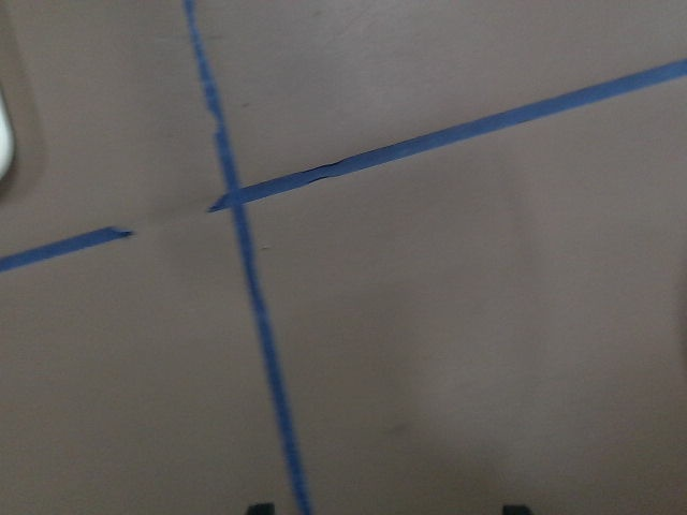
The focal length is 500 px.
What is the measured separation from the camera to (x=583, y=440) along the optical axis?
305 mm

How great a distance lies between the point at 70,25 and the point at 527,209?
331 millimetres

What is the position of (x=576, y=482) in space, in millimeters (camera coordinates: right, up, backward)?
(143, -140, -305)

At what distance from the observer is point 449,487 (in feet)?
1.02

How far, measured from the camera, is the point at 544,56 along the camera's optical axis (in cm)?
31.0

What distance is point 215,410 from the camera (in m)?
0.33

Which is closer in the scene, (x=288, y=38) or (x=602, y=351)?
(x=602, y=351)

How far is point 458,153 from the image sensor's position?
1.031ft

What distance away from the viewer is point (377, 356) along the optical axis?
12.51 inches

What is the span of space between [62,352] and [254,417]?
140 millimetres

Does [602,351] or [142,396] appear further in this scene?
[142,396]

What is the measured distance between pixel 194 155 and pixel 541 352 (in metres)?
0.26

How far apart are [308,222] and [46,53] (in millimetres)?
218

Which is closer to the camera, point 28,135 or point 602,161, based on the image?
point 602,161

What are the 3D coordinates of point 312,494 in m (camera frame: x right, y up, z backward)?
(-0.021, -0.154, -0.320)

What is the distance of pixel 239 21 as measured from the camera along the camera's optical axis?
0.33m

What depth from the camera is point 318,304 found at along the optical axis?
0.32 metres

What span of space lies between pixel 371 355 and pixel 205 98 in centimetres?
20.2

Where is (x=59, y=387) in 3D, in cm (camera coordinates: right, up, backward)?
(-19.4, -9.0, -33.8)

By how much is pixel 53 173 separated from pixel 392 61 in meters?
0.24

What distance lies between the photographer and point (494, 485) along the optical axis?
1.017ft
